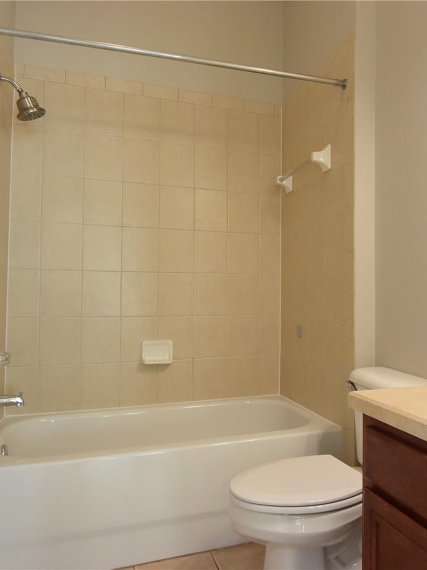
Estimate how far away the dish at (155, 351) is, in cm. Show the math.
Edges: (141, 352), (173, 352)
Real size ≈ 17.8 cm
Apparent size = 173 − 141 = 32 px
Focal length ≈ 430 px
Depth = focal length × real size / apparent size = 430 × 17.8 / 32 = 239.2 cm
